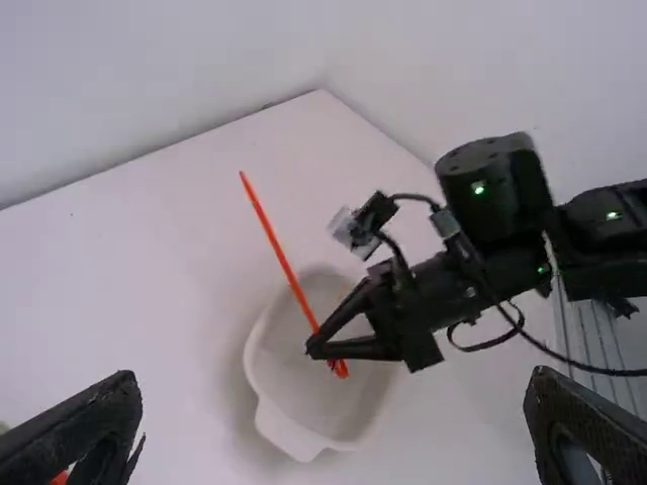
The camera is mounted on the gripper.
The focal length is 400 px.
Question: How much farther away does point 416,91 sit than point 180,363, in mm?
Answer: 521

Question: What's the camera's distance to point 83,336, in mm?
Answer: 320

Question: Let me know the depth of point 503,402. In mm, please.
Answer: 512

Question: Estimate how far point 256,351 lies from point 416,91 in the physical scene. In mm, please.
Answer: 712

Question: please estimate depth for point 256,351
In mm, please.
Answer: 364

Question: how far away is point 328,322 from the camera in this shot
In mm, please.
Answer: 333

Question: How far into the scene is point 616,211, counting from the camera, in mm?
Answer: 255

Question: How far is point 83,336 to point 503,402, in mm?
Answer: 487

